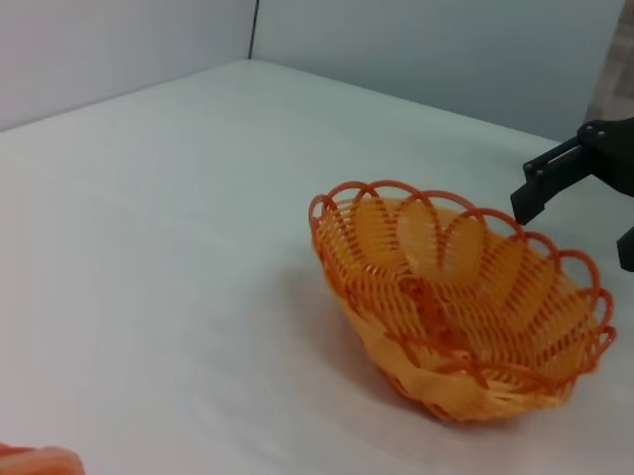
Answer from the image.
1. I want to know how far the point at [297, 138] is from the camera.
640 mm
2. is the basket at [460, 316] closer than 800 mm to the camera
yes
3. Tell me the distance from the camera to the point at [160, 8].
656 mm
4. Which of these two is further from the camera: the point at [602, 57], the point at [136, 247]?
the point at [602, 57]
